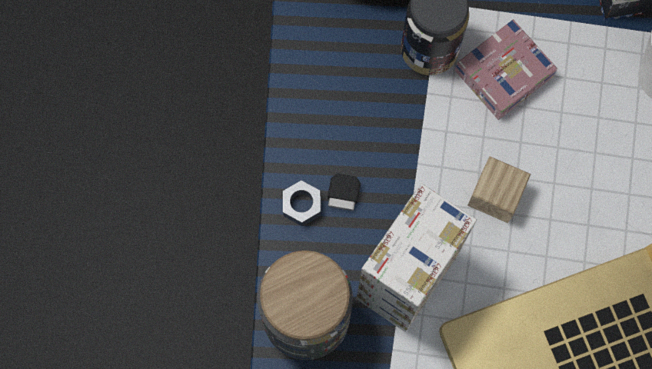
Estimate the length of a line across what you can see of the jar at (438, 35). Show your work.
True size: about 6.0 cm
Edge pixels: (404, 30), (462, 40)
Apparent size = sqrt((462 - 404)^2 + (40 - 30)^2) = 59 px
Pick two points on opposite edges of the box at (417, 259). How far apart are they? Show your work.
True size: about 6.3 cm
Edge pixels: (383, 237), (442, 276)
Apparent size = sqrt((442 - 383)^2 + (276 - 237)^2) = 71 px
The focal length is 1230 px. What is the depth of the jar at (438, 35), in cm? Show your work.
Distance = focal length * true size / apparent size = 1230 * 6.0 / 59 = 125.1 cm
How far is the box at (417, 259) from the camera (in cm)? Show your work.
Distance = focal length * true size / apparent size = 1230 * 6.3 / 71 = 109.1 cm
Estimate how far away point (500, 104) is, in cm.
129.4
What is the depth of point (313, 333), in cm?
112.0
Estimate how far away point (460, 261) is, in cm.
128.0
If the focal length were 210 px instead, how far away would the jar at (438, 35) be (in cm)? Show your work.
Distance = focal length * true size / apparent size = 210 * 6.0 / 59 = 21.4 cm
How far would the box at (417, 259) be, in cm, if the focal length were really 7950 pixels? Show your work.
Distance = focal length * true size / apparent size = 7950 * 6.3 / 71 = 705.4 cm
